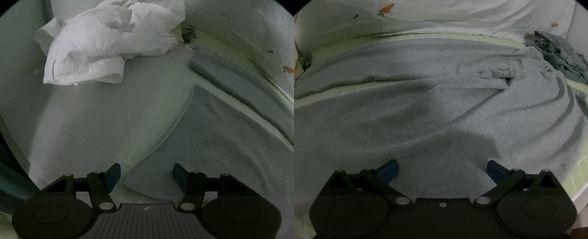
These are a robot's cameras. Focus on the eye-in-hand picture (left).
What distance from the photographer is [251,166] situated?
0.183 m

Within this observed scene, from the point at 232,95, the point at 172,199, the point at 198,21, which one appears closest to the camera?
the point at 172,199

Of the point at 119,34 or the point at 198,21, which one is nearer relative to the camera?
the point at 119,34

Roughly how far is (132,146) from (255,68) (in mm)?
591

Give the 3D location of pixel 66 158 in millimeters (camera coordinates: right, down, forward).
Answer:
(-113, 37, 169)

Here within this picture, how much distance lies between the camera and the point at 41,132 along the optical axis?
0.606 feet

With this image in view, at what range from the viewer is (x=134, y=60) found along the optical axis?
1.023ft

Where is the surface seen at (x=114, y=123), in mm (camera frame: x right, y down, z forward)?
(-50, -14, 207)

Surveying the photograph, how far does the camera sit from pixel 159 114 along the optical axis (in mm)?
223

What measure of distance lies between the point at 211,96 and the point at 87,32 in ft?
0.886

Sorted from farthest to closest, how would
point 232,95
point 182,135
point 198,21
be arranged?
point 198,21
point 232,95
point 182,135

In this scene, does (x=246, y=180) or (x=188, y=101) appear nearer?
(x=246, y=180)

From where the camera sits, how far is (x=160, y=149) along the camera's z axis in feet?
0.623

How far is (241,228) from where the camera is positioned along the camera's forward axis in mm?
36

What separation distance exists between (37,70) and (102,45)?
0.265m

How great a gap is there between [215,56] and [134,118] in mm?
402

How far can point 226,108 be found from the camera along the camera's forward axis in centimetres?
25.1

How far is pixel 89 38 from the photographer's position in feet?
0.554

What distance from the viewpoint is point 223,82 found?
0.296 metres

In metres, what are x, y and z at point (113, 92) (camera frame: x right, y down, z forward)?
(-0.061, -0.074, 0.243)

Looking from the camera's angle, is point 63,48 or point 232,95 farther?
point 232,95

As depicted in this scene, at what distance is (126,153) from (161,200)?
3.02 inches

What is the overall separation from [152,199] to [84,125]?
14.7 centimetres
